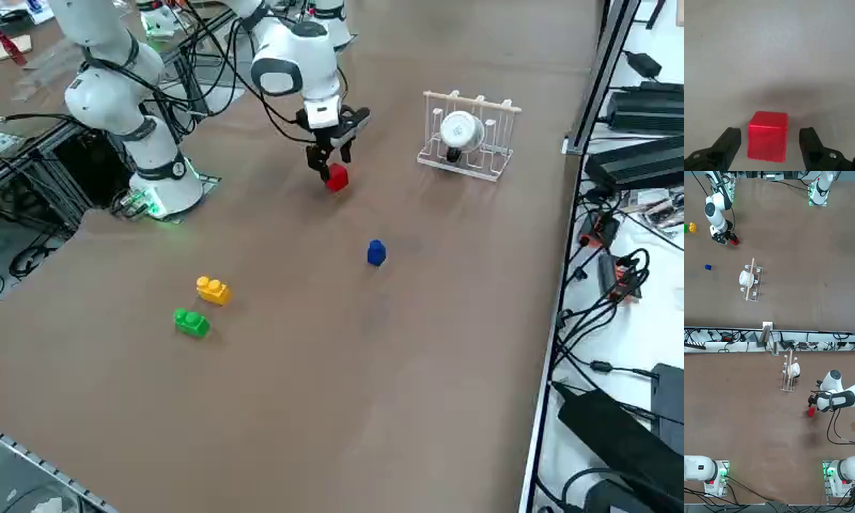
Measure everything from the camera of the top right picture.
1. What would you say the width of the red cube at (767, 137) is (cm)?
About 4.7cm, judging by the image.
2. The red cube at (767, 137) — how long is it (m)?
My estimate is 0.066m.
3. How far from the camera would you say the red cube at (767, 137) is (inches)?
About 6.3in from the camera.
